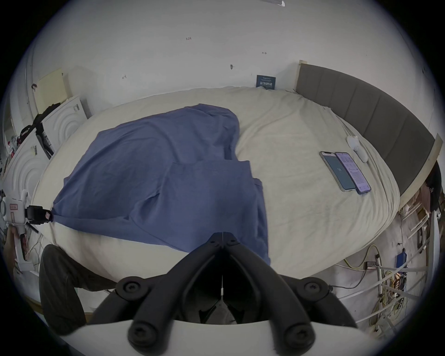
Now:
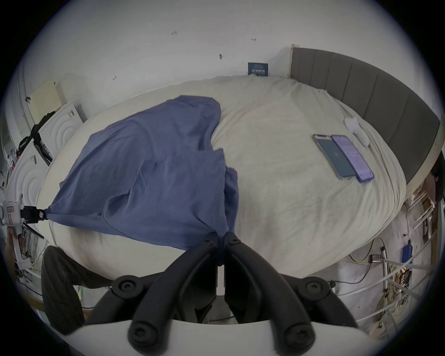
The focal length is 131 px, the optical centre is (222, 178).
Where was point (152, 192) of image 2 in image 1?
[183, 197]
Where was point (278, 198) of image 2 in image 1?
[295, 205]
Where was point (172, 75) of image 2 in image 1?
[183, 81]
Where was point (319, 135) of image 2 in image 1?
[325, 152]
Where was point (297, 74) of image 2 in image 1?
[303, 90]
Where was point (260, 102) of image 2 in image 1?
[273, 118]
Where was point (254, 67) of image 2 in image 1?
[262, 80]
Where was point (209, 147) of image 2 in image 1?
[235, 158]
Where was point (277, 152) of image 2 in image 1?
[292, 166]
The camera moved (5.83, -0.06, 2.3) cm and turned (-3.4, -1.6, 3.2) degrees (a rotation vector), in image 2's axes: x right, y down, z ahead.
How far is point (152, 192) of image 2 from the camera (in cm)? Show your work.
In image 1: (183, 197)
Lens distortion: too large to triangulate
Depth: about 20.3 cm
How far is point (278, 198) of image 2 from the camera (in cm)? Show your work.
In image 1: (295, 205)
Lens distortion: too large to triangulate
Depth: about 19.5 cm
